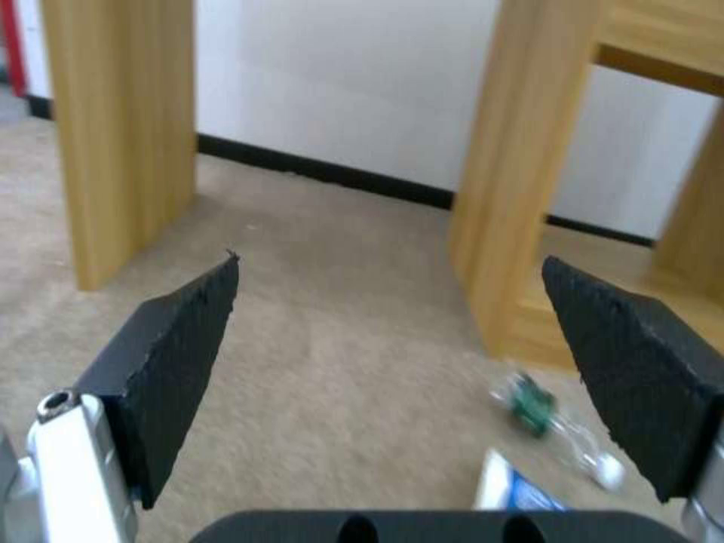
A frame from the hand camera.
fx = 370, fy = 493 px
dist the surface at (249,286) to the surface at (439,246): 50.6 centimeters
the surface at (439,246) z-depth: 96.5 centimeters
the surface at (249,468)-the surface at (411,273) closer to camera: The surface at (249,468)
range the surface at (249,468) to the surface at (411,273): 49.7 centimeters
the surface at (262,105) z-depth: 114.0 centimeters
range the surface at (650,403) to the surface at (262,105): 119.2 centimeters
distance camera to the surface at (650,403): 8.1 centimeters
